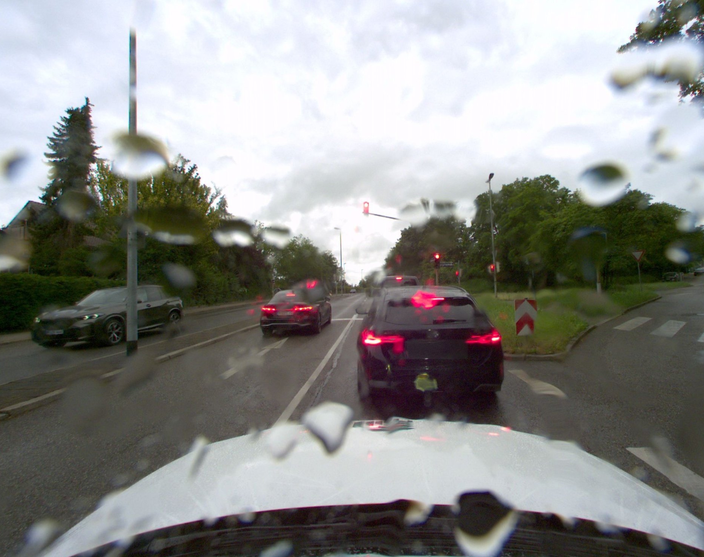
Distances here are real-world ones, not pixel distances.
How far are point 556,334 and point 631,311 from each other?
9074 millimetres

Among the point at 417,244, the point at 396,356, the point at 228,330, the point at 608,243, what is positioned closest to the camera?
the point at 396,356

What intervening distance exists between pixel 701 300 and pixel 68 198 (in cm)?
3846

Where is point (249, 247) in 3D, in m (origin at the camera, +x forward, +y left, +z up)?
(41.37, 11.17, 3.32)

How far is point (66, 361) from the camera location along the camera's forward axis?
8.85m

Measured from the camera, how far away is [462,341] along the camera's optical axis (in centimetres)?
429

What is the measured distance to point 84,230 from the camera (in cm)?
2683

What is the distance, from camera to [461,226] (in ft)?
193

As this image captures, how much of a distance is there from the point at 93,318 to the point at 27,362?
7.27ft

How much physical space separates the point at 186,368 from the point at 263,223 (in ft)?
235

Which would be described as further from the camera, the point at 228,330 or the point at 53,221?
the point at 53,221

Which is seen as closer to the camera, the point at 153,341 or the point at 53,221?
the point at 153,341

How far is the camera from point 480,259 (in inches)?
1902

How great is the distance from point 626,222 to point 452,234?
40470 mm

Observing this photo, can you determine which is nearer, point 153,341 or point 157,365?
point 157,365

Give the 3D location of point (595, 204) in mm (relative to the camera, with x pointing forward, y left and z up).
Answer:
(17496, -12252, 3651)

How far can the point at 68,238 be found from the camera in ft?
86.5

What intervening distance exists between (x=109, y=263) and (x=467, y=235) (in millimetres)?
42845

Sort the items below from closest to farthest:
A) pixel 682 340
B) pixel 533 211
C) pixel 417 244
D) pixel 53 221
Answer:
pixel 682 340, pixel 53 221, pixel 533 211, pixel 417 244

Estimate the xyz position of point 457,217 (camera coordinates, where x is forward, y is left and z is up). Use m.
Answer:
(58.73, -17.48, 9.81)

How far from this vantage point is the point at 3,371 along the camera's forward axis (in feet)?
26.2

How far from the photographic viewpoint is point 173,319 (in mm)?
14134

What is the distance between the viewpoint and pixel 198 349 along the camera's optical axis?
31.3ft
